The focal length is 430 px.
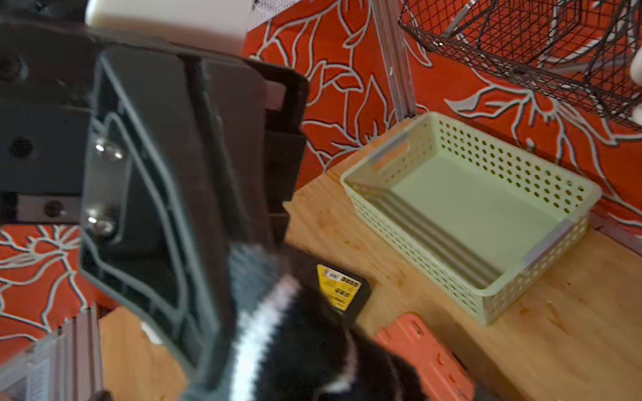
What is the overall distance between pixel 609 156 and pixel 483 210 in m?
0.173

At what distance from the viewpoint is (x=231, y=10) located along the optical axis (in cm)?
13.0

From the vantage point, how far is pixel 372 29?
2.691ft

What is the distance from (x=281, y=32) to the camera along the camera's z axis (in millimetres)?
734

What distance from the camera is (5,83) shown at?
0.349ft

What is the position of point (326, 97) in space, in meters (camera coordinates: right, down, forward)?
(0.008, -0.195, 0.841)

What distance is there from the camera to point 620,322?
0.520 m

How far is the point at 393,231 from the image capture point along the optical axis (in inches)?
24.44

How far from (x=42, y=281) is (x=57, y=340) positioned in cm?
11.0

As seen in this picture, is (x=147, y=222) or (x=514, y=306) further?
(x=514, y=306)

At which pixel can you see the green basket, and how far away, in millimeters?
(476,206), 681 millimeters

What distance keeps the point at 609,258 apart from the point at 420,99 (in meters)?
0.447

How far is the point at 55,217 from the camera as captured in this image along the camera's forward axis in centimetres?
13.2

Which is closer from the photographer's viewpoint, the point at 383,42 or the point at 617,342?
the point at 617,342

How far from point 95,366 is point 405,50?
77.1 centimetres

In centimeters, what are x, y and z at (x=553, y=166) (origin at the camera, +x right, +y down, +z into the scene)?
(30.7, -4.4, 58.7)

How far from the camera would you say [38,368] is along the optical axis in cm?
73.0

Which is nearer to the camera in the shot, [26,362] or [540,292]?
[540,292]
